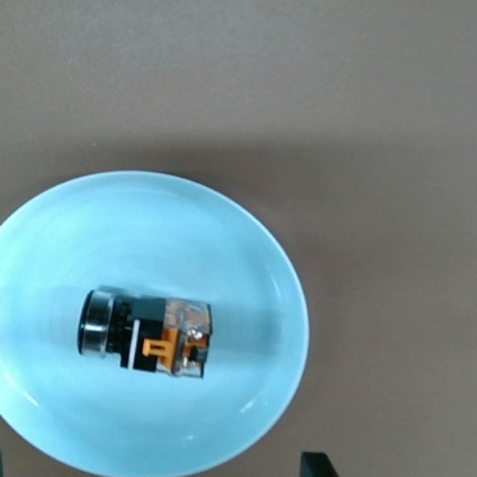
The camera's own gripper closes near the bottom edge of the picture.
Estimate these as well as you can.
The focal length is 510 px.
Which is nearer the fingertip pads, the orange switch @ [148, 334] or the pale blue plate @ [43, 292]?
the orange switch
